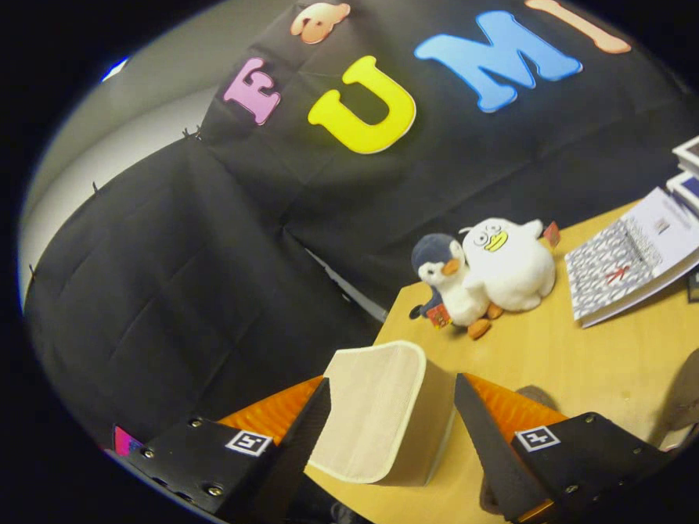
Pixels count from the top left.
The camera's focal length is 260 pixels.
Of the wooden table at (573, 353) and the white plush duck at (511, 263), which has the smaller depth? wooden table
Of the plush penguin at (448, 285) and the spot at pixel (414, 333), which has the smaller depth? plush penguin at (448, 285)
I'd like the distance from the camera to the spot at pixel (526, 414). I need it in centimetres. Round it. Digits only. 7
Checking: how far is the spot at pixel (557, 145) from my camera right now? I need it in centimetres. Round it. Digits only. 38
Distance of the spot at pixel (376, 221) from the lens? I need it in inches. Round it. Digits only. 34
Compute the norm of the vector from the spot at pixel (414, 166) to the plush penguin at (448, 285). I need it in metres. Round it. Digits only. 0.41
